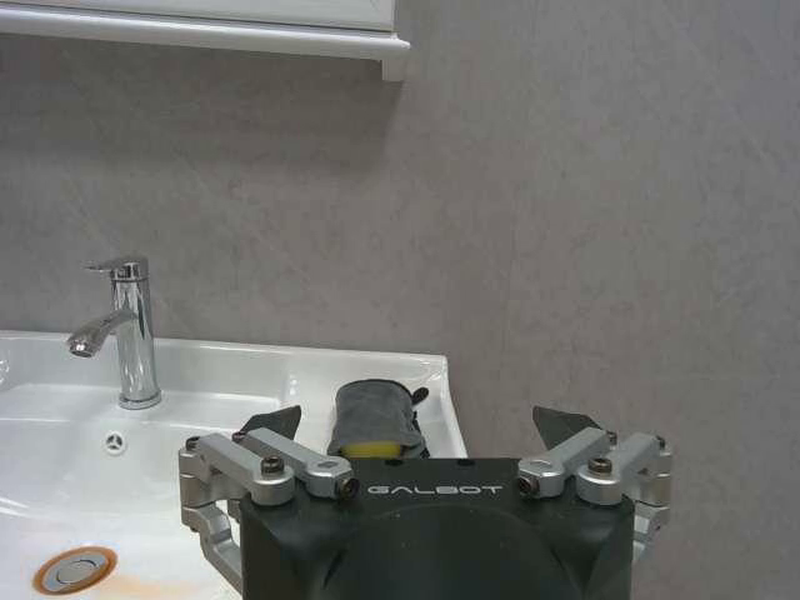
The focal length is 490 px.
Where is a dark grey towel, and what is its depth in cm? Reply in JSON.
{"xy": [374, 415], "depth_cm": 53.8}
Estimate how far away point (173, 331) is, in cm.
69.6
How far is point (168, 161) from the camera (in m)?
0.65
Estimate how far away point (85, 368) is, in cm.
67.2
